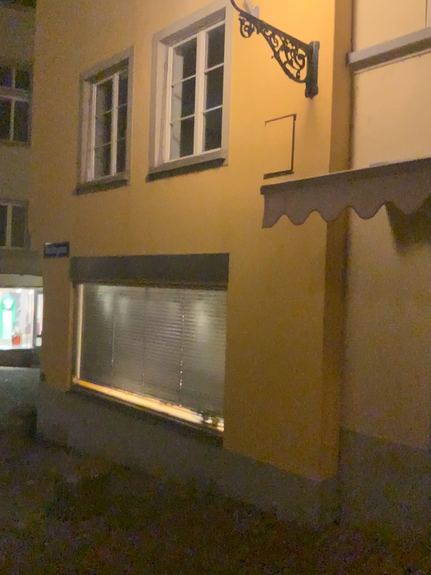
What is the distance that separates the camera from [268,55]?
4.64 meters

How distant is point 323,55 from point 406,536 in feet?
12.4

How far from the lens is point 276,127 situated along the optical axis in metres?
4.62

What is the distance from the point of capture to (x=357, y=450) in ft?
14.0

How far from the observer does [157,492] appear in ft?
16.1

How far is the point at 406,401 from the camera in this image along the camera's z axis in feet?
13.1

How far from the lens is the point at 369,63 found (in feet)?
13.7

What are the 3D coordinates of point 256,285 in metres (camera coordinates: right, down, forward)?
(0.37, -0.02, 4.76)

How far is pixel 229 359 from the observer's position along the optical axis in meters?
4.97

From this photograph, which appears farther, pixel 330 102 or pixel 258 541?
pixel 330 102

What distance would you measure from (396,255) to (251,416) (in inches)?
74.9

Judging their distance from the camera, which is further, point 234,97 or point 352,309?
point 234,97

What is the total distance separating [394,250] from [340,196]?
66.6 inches

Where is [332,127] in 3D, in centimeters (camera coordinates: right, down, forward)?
(96, -131, 430)

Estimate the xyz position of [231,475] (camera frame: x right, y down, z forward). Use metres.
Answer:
(0.15, 1.74, 4.95)

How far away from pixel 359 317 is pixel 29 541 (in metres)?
3.09

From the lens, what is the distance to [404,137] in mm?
4013

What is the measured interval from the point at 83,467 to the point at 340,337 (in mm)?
2541

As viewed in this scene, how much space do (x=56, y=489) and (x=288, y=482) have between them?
78.9 inches

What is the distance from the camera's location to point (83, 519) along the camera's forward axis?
447 centimetres

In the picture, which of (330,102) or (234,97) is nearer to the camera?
(330,102)
